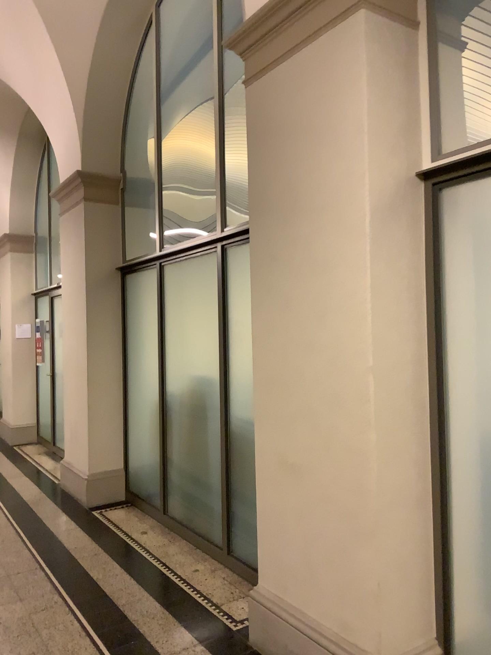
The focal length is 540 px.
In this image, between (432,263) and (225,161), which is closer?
(432,263)

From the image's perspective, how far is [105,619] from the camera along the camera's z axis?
2953mm

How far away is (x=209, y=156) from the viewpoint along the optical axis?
381cm

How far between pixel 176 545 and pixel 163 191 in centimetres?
270

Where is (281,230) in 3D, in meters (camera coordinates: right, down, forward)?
(0.17, -0.42, 2.54)

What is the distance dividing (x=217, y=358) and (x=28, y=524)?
7.24 ft

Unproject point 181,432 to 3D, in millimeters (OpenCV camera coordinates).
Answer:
(-492, 876, 4258)

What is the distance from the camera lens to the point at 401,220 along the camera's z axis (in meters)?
2.22

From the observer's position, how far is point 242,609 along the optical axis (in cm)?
296

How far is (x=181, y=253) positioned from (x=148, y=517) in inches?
86.9

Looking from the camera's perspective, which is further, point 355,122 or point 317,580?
point 317,580

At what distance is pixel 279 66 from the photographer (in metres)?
2.55

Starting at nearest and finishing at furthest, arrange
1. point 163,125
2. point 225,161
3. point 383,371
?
1. point 383,371
2. point 225,161
3. point 163,125

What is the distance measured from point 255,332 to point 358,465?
84cm

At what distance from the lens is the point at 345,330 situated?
221cm

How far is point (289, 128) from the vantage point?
2.49 metres

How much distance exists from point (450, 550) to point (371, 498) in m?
0.43

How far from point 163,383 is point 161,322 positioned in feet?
1.64

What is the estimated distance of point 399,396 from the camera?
7.15 feet

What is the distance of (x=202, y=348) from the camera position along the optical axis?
393cm

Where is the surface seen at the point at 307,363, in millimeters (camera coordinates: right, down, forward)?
(274, 188, 2389)

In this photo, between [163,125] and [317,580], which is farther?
[163,125]

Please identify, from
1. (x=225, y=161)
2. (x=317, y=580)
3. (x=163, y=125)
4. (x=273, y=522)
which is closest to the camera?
(x=317, y=580)
